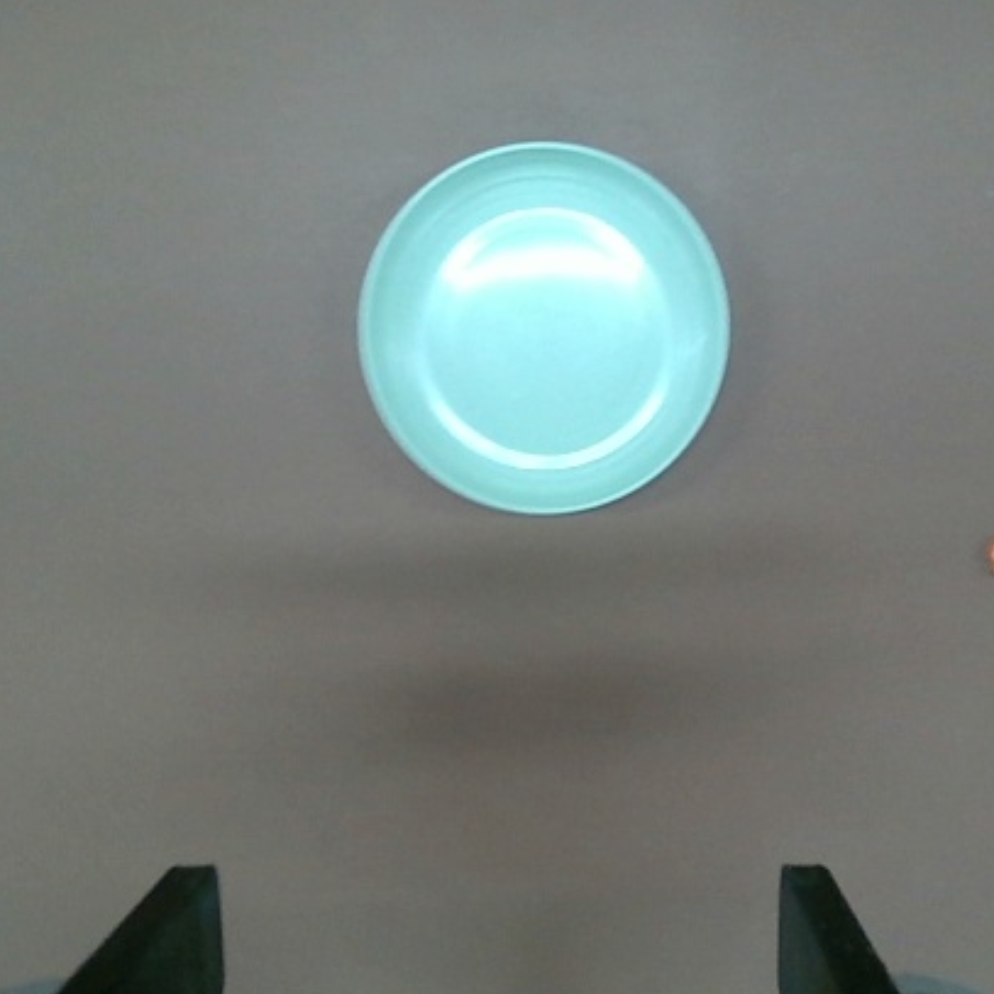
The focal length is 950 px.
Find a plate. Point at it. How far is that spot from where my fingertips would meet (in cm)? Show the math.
Where the fingertips would meet: at (502, 886), depth ≈ 16.4 cm
Plate: at (545, 299), depth ≈ 52.2 cm
Ahead = object depth - fingertip depth = 52.2 - 16.4 = 35.8 cm
Right of the fingertips ≈ 0.1 cm
Down from the fingertips ≈ -18.9 cm
Straight-line distance = √(ahead² + right² + down²) = √(35.8² + 0.1² + (-18.9)²) = 40.5 cm
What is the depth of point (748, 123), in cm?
51.5
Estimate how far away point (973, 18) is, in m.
0.508
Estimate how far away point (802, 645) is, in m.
0.568
